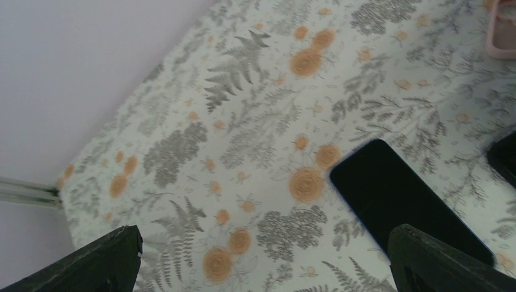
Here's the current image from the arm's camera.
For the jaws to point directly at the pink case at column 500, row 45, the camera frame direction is up.
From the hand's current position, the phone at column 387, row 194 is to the right.
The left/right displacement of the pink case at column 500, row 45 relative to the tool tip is 9.5 in right.
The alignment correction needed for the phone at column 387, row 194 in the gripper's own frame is 4.9 in right and 3.3 in down.
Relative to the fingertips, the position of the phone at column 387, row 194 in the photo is higher.
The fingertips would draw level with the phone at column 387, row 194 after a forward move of 5.7 in.
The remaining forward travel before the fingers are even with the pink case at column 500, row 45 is 8.5 in.
